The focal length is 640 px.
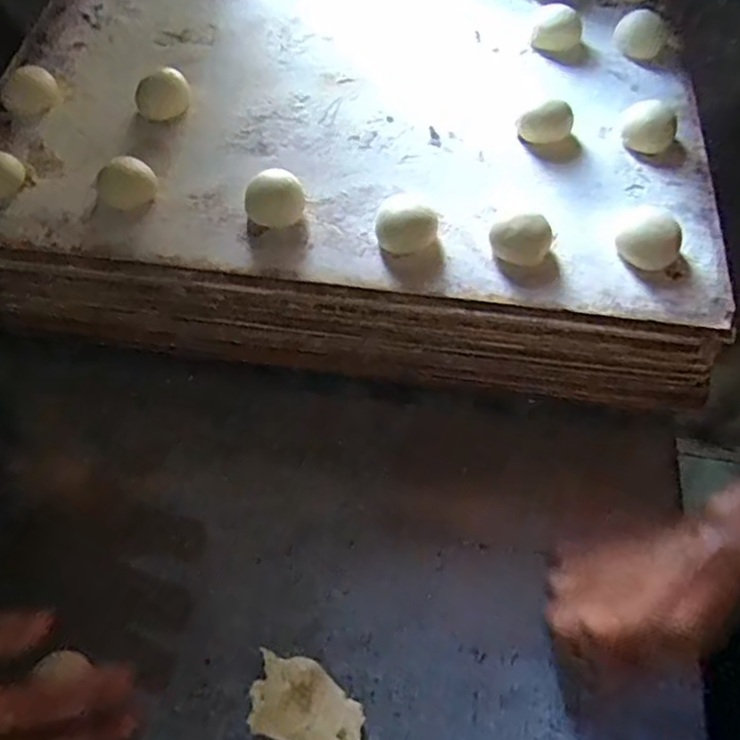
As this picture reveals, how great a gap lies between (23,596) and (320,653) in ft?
0.707

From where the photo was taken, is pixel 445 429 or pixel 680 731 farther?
pixel 445 429

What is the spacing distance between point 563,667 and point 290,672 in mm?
180

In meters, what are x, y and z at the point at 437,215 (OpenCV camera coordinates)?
(0.049, -0.114, 0.464)

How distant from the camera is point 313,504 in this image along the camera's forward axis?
48.7cm

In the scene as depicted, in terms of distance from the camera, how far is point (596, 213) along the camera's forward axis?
0.478 meters

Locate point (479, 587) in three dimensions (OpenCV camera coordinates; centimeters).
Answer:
(7.7, 15.3, 47.0)

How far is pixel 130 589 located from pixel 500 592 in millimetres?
262

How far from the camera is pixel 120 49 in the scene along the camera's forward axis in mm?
570

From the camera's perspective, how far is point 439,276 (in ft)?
1.460

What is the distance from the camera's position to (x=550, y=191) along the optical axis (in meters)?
0.488

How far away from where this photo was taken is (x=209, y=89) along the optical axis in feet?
1.778

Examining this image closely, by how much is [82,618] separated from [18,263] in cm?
25.9

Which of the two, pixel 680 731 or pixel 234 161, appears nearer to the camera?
pixel 680 731

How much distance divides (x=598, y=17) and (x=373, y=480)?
46.0cm

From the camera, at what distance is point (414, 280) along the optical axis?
0.443m

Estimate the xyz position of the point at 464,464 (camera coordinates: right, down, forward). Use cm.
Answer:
(7.4, 7.3, 51.4)

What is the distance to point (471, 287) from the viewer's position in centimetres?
44.2

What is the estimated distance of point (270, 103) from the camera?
53.1cm

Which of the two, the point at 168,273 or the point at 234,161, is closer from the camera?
the point at 168,273

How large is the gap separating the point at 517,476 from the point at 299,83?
1.237ft
